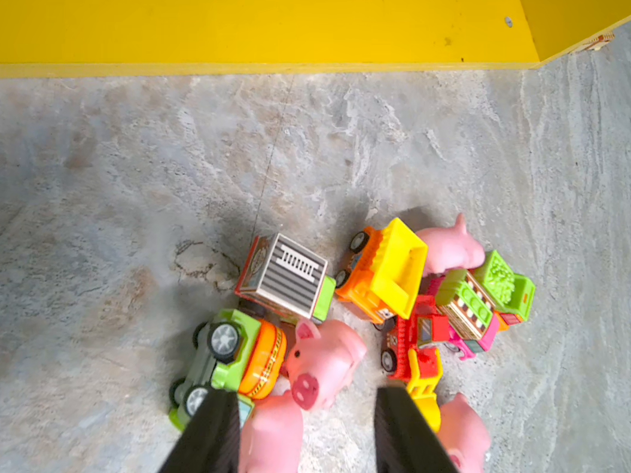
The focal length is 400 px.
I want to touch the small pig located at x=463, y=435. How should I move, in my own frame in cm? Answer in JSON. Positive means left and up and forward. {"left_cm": -8.3, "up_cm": -12.0, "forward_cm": 7.0}
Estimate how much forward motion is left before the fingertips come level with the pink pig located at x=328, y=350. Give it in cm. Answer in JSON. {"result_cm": 6.6}
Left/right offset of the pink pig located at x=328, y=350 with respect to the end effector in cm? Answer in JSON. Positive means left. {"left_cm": -1.0}
